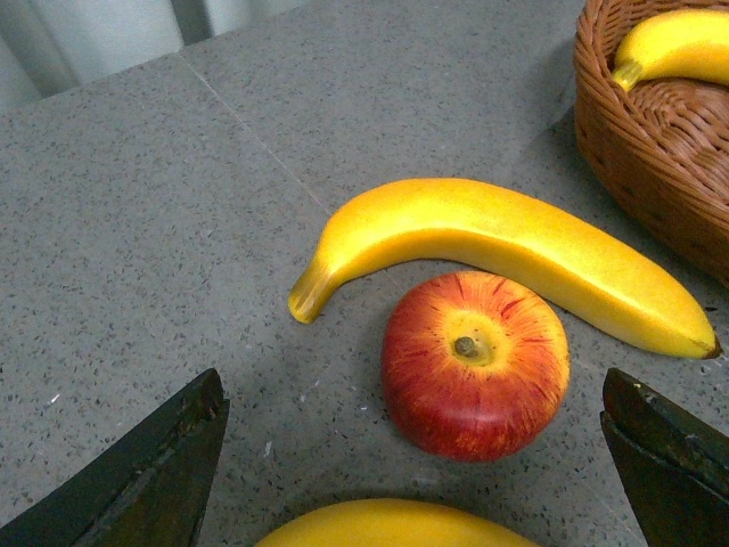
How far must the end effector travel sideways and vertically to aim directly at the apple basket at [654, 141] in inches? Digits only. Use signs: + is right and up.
(4.9, 0.8)
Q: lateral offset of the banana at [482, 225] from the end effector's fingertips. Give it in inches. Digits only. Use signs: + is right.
1.9
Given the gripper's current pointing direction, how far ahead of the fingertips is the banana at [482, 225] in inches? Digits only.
4.8
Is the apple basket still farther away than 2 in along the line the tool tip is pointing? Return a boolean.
True
